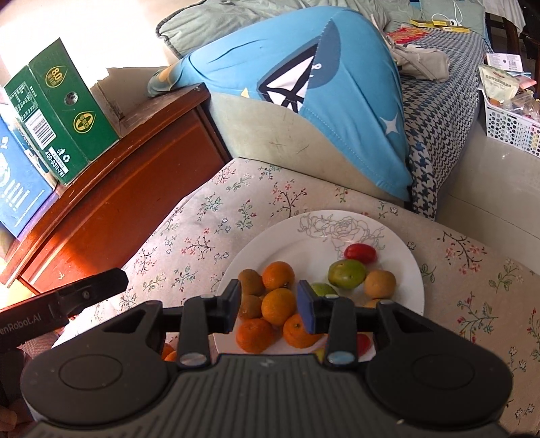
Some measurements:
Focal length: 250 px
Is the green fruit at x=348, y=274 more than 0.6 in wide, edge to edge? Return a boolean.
True
